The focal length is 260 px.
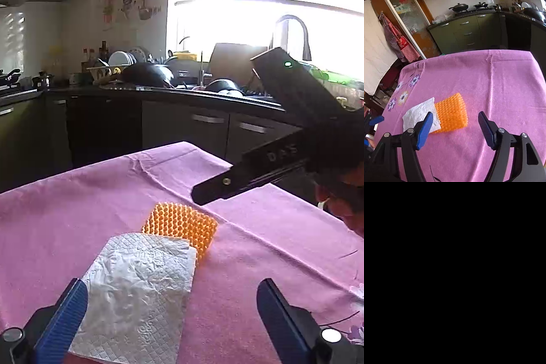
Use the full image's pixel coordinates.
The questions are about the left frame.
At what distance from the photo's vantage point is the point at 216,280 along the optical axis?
229mm

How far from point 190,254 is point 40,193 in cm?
23.3

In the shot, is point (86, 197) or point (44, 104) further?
point (44, 104)

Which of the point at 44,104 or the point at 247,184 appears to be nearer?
the point at 247,184

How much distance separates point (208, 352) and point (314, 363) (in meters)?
0.124

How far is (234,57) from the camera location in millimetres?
1290

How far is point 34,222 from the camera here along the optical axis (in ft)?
0.949

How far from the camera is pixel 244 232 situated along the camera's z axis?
0.302 m

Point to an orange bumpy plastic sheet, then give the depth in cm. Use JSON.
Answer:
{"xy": [182, 227], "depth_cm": 26.1}

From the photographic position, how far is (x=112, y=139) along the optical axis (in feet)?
4.093

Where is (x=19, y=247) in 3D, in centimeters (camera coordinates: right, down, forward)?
(-18.2, 6.9, 24.7)

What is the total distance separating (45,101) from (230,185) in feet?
5.585

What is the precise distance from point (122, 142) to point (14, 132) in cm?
80.5

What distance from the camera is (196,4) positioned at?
1383 mm

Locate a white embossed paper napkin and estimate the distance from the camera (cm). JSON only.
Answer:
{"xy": [138, 302], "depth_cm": 17.7}

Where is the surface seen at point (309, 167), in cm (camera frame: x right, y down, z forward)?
(9.4, -1.2, 17.8)

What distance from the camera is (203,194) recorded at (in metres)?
0.205

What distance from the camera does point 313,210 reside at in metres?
0.360

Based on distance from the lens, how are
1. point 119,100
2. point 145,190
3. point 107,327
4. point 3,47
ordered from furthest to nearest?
point 3,47, point 119,100, point 145,190, point 107,327
